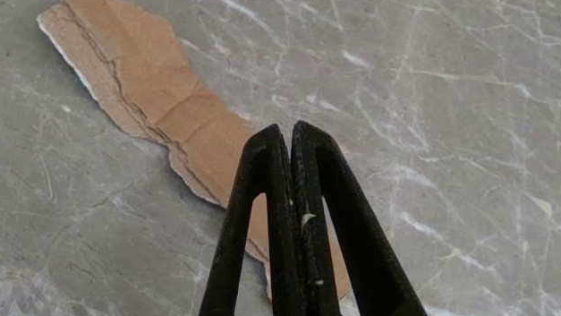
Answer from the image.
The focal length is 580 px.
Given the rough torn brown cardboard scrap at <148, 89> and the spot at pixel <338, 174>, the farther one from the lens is the rough torn brown cardboard scrap at <148, 89>.
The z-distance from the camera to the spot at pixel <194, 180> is 17.5 centimetres.
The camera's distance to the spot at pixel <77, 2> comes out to 18.3 centimetres.
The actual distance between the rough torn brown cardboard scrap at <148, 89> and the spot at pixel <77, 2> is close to 3.8 centimetres.
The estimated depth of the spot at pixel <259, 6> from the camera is 21.2 centimetres.
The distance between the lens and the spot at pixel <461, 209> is 20.8 centimetres.
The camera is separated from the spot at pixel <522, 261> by 20.8 centimetres.
